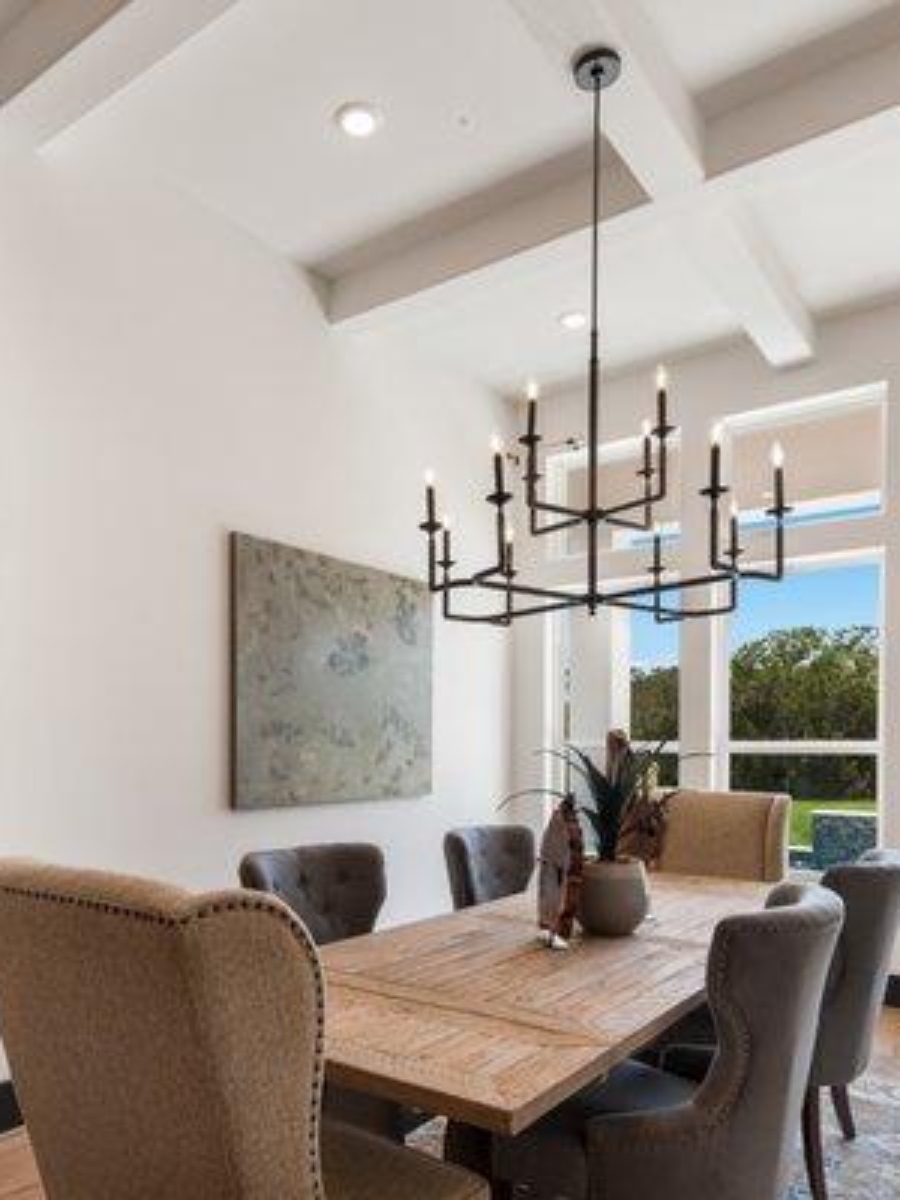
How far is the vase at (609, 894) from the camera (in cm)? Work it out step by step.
Edge pixels: (614, 860), (614, 938)
Actual span: about 21.0 cm
Span in pixels = 938 - 860 = 78 px
Focal length: about 970 px
Distance from the camera = focal length * actual span / span in pixels = 970 * 21.0 / 78 = 261.2 cm
